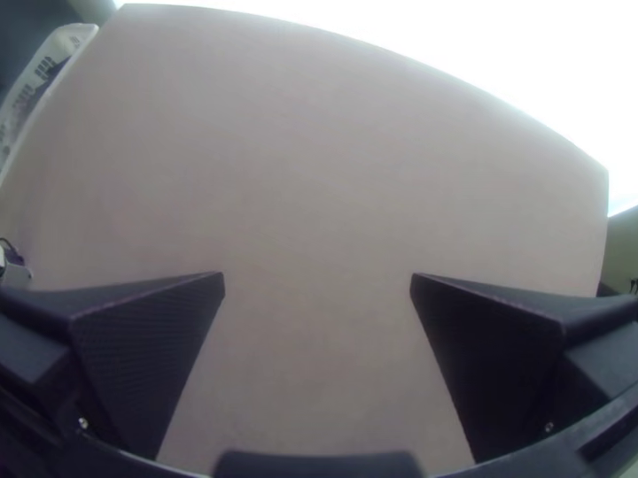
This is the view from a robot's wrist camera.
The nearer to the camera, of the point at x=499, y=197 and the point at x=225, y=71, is the point at x=499, y=197.
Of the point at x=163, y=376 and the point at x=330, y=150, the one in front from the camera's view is the point at x=163, y=376.
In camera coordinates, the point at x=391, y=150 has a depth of 15 in.
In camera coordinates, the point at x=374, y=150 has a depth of 15 in.
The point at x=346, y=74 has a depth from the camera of 16 in.
